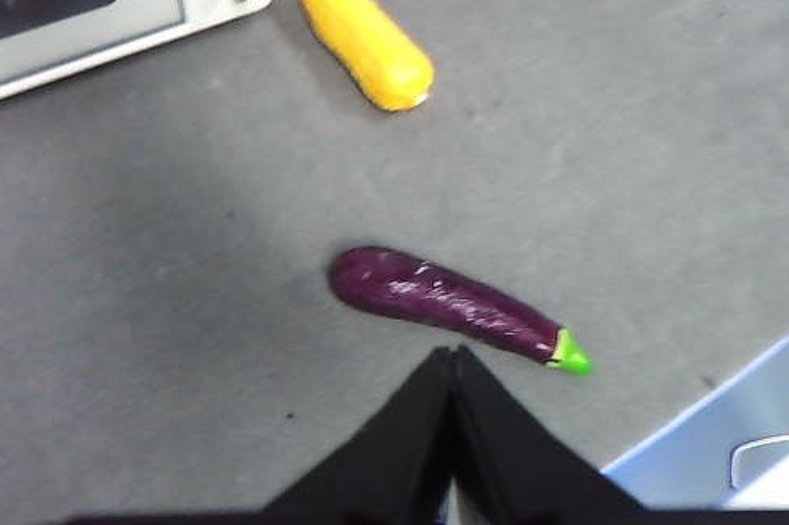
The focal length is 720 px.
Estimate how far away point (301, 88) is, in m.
0.527
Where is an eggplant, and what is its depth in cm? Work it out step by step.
Pixel: (386, 282)
Endpoints: (330, 265), (572, 338)
Size in the image = √((572 − 330)² + (338 − 265)²) = 253 px
Actual size ≈ 15.7 cm
Distance from the camera = focal length × actual size ÷ size in the image = 720 × 15.7 ÷ 253 = 44.7 cm
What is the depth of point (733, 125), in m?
0.593
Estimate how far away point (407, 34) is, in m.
0.570
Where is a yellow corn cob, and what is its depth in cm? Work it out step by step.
Pixel: (391, 69)
Endpoints: (341, 60), (388, 16)
Size in the image = √((388 − 341)² + (60 − 16)²) = 64 px
Actual size ≈ 4.6 cm
Distance from the camera = focal length × actual size ÷ size in the image = 720 × 4.6 ÷ 64 = 51.7 cm
